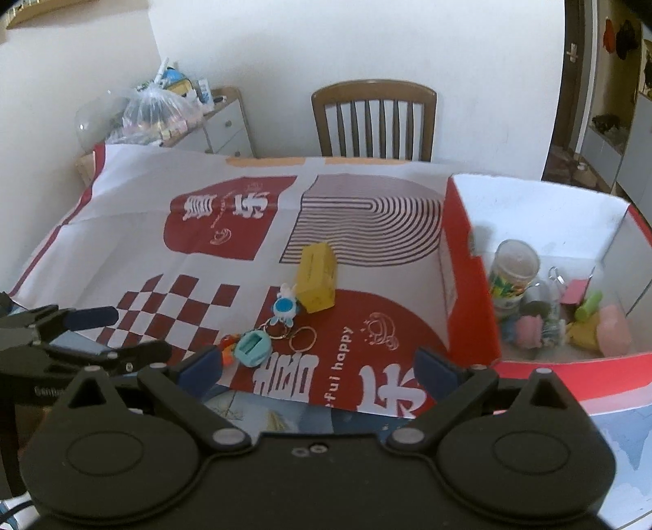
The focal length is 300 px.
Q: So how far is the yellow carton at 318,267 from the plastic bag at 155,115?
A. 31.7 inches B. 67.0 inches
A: A
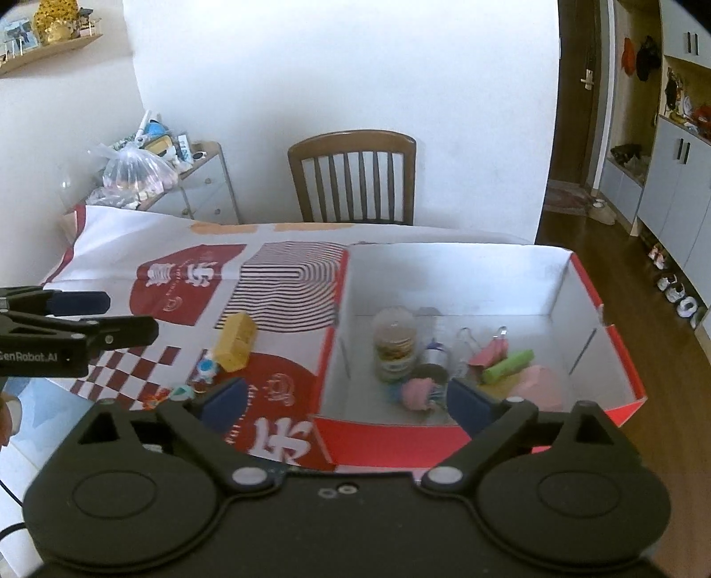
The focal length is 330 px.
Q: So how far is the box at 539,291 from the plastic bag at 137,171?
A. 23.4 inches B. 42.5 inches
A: B
